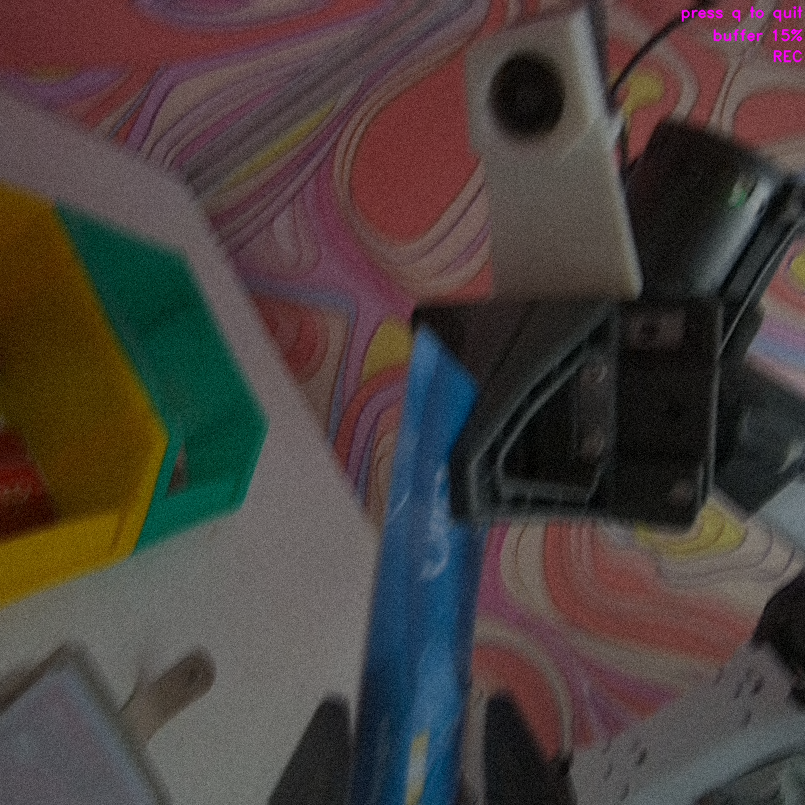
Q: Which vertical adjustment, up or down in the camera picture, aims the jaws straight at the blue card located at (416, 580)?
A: Up from the camera's view.
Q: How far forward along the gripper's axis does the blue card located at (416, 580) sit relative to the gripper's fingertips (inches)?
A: 0.7 inches or so.
